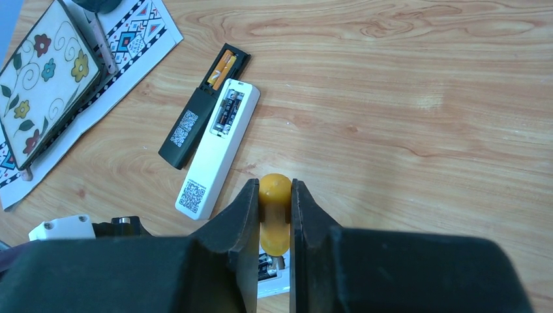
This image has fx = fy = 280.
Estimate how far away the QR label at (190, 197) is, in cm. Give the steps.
Actual size: about 2.8 cm
Opposite edges: (186, 208), (197, 183)
Size in the image = sqrt((197 - 186)^2 + (208 - 183)^2) = 27 px
Distance from the camera = focal length * actual size / size in the image = 280 * 2.8 / 27 = 29.0 cm
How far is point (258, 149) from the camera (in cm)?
28.9
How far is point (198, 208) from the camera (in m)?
0.280
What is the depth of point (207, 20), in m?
0.349
